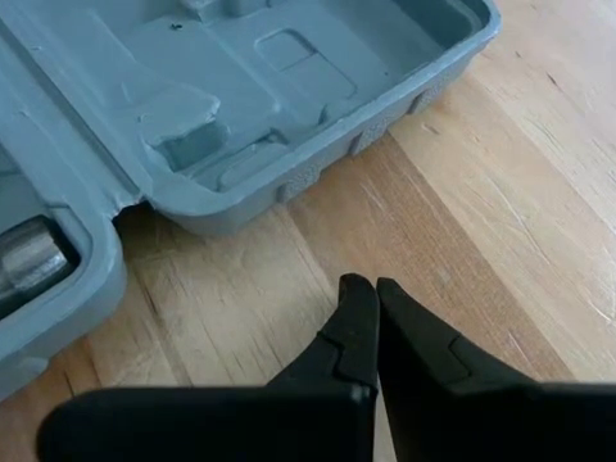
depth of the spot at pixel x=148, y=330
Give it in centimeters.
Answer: 10.7
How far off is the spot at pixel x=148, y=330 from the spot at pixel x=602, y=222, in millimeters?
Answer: 138
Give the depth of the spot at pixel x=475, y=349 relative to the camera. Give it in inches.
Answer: 2.7
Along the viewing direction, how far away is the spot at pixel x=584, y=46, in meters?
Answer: 0.159
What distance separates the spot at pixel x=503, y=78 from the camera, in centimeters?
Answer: 14.9
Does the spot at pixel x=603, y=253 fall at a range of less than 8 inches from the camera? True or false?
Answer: true
